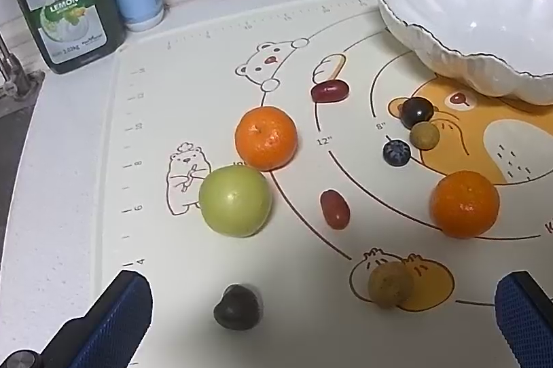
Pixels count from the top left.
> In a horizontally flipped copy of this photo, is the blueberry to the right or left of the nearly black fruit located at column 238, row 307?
left
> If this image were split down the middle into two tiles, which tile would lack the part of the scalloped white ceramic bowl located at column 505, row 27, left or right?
left
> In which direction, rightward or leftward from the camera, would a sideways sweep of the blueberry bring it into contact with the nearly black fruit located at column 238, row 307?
leftward
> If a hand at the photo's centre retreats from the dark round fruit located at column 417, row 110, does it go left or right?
left
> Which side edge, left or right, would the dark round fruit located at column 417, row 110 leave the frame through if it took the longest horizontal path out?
left
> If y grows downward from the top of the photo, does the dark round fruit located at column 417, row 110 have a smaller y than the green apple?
yes
